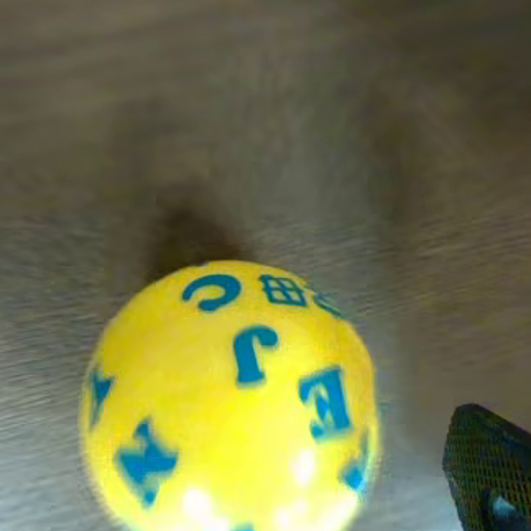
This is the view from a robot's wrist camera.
> Specify the displacement of the fingertips to the yellow ball, resolved along the gripper's left-right, up-down and forward-back axes.
Right 5 millimetres, then up 6 millimetres, then back 3 millimetres.
